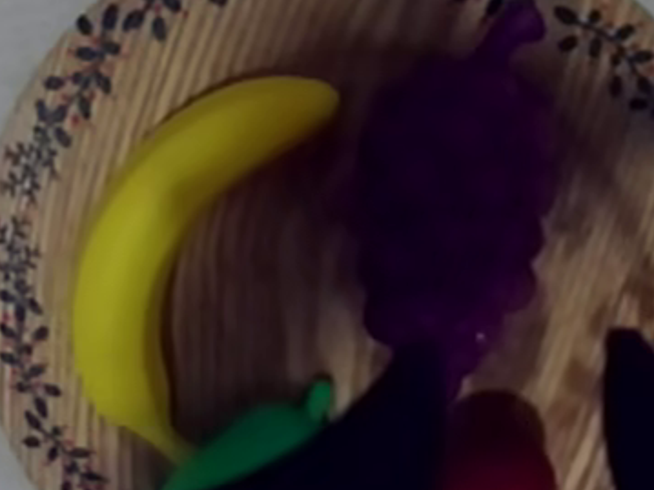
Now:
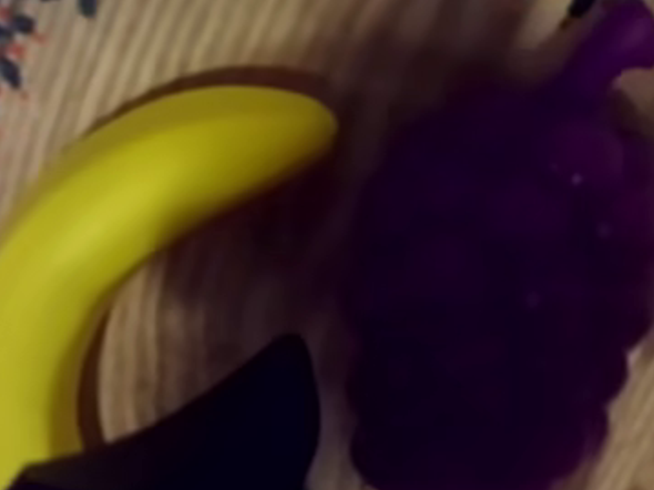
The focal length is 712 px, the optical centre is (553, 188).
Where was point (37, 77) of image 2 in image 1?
[123, 84]
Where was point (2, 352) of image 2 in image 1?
[112, 271]
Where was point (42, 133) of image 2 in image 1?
[129, 123]
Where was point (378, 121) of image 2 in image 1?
[365, 95]
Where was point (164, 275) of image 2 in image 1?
[222, 218]
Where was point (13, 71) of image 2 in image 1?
[105, 81]
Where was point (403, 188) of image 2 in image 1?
[385, 127]
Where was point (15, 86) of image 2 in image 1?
[107, 91]
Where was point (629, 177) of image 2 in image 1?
[524, 107]
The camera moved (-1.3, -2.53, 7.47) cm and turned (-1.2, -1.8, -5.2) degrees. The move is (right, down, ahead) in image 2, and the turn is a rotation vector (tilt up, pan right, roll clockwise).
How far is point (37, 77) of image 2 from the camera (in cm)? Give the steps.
Match in image 1: (123, 84)
Lens distortion: too large to triangulate
Depth ≈ 12.9 cm
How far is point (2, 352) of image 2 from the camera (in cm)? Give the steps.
Match in image 1: (112, 271)
Lens distortion: too large to triangulate
Depth ≈ 11.4 cm
